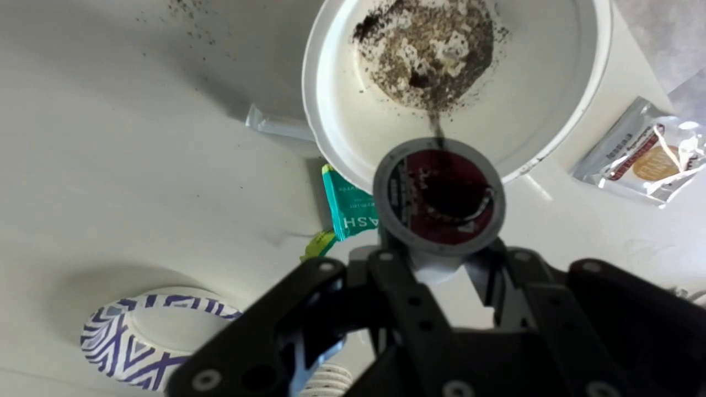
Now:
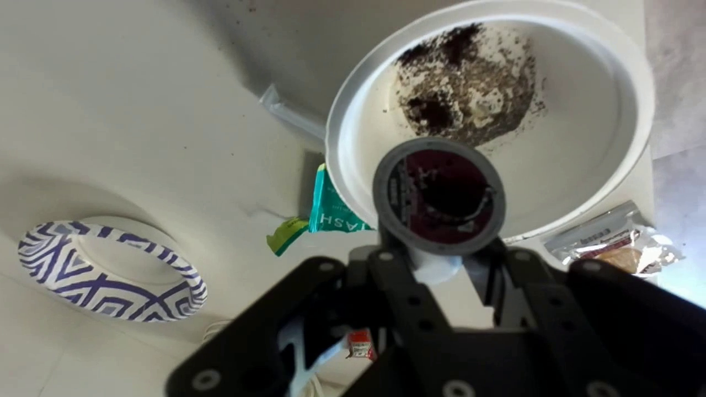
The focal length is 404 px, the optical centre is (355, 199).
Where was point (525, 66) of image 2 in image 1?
[471, 1]
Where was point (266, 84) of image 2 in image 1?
[247, 106]
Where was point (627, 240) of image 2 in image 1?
[654, 138]
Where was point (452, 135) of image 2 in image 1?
[431, 94]
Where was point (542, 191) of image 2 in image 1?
[538, 109]
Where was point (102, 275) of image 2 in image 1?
[165, 354]
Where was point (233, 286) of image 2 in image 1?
hidden
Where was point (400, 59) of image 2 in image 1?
[356, 36]
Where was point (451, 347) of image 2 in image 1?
on the gripper
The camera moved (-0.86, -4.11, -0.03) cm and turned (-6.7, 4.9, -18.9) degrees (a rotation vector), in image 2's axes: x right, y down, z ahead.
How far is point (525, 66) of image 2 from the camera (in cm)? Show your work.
Same point in image 1: (471, 1)
Lens distortion: small
Corrected for the turn = (471, 1) rotated by (6.7, -4.9, 18.9) degrees = (508, -8)
Disparity in y = -8 - 66 = -74 px
Pixels from centre = -8 - 199 = -207 px
Depth = (focal length · move down - pixels from centre · move ahead) / disparity = (404 · (-4.11) - (-207) · (-0.03)) / (-74) = (-1660.44 - 6.21) / (-74) = -1666.65 / (-74) = 22.5 cm
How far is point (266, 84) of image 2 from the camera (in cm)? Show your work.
Same point in image 1: (247, 106)
Lens distortion: small
Corrected for the turn = (247, 106) rotated by (6.7, -4.9, 18.9) degrees = (251, 14)
Disparity in y = 14 - 84 = -70 px
Pixels from centre = 14 - 199 = -185 px
Depth = (focal length · move down - pixels from centre · move ahead) / disparity = (404 · (-4.11) - (-185) · (-0.03)) / (-70) = (-1660.44 - 5.55) / (-70) = -1665.99 / (-70) = 23.8 cm
